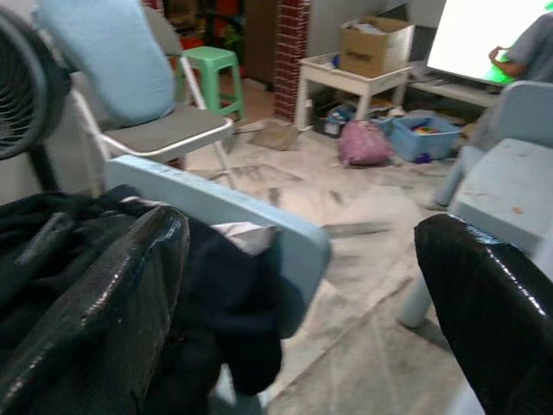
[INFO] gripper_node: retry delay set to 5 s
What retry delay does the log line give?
5 s
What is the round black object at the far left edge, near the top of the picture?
An electric fan
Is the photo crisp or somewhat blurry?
Somewhat blurry
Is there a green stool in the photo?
Yes, there is a green stool in the background.
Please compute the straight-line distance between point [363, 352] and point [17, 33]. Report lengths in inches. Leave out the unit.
42.3
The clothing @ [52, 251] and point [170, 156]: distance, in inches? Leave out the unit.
30.7
